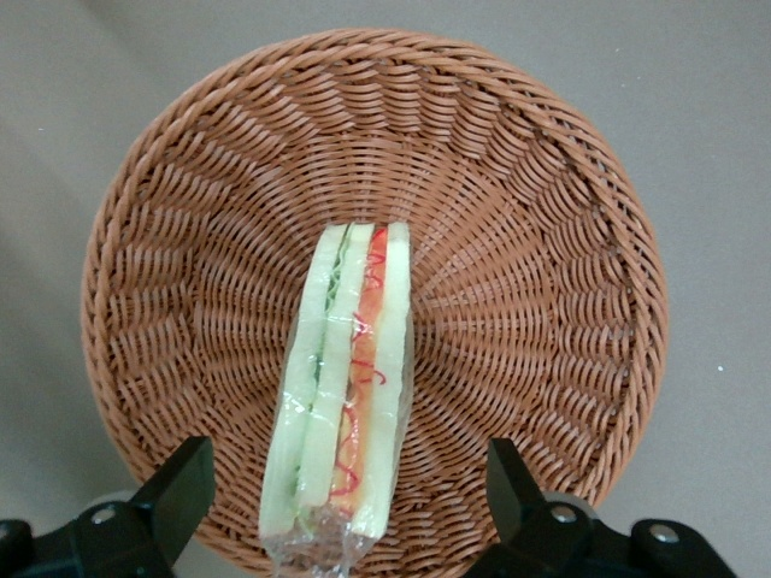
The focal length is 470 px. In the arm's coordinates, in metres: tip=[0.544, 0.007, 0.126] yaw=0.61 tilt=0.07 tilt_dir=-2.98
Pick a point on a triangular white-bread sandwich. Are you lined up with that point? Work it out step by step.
Triangular white-bread sandwich: at (345, 399)
Spot straight below the gripper: (361, 420)
Offset right in the picture ≈ -0.007 m
Offset up in the picture ≈ 0.007 m
Picture right, in the arm's axes = (cos(yaw), sin(yaw)) = (cos(0.61), sin(0.61)) = (0.820, 0.573)
Picture up, in the arm's axes = (-sin(yaw), cos(yaw)) = (-0.573, 0.820)
Move = offset right · picture right + offset up · picture up = -0.007 · (0.820, 0.573) + 0.007 · (-0.573, 0.820) = (-0.010, 0.002) m
Goal = tip + move = (0.544, 0.007) + (-0.010, 0.002) = (0.534, 0.009) m
Length of the move = √((-0.010)² + 0.002²) = 0.010 m
Lined up (within 0.02 m)? 0.010 < 0.02, so yes
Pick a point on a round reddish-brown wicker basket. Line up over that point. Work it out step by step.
Round reddish-brown wicker basket: at (542, 240)
Spot straight below the gripper: (361, 420)
Offset right in the picture ≈ 0.093 m
Offset up in the picture ≈ 0.069 m
Picture right, in the arm's axes = (cos(yaw), sin(yaw)) = (cos(0.61), sin(0.61)) = (0.820, 0.573)
Picture up, in the arm's axes = (-sin(yaw), cos(yaw)) = (-0.573, 0.820)
Move = offset right · picture right + offset up · picture up = 0.093 · (0.820, 0.573) + 0.069 · (-0.573, 0.820) = (0.037, 0.110) m
Goal = tip + move = (0.544, 0.007) + (0.037, 0.110) = (0.581, 0.117) m
Length of the move = √(0.037² + 0.110²) = 0.116 m
Lined up to begin with (within 0.02 m)? 0.116 ≥ 0.02, so no
